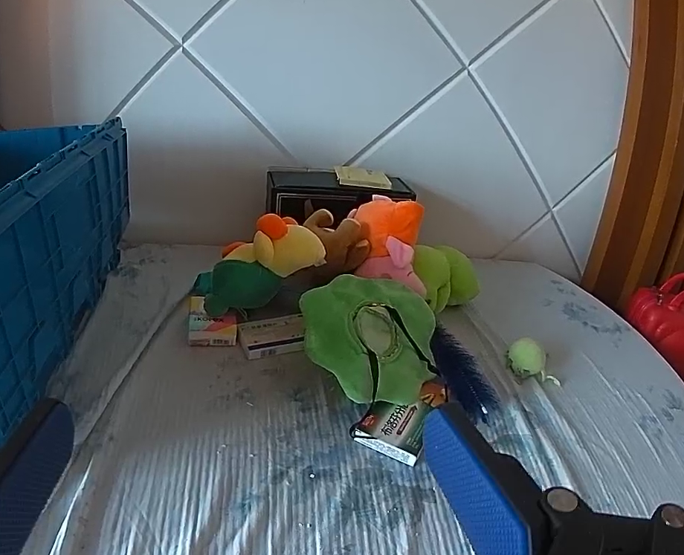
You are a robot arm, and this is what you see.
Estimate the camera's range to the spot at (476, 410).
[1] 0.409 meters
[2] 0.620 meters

2

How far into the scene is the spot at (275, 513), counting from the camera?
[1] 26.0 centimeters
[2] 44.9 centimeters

2

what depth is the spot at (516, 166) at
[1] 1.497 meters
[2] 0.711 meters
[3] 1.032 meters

3

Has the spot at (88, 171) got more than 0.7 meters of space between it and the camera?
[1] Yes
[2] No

2

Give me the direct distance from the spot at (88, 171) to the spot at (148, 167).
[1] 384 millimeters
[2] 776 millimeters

1

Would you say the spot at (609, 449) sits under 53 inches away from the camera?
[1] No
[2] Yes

2

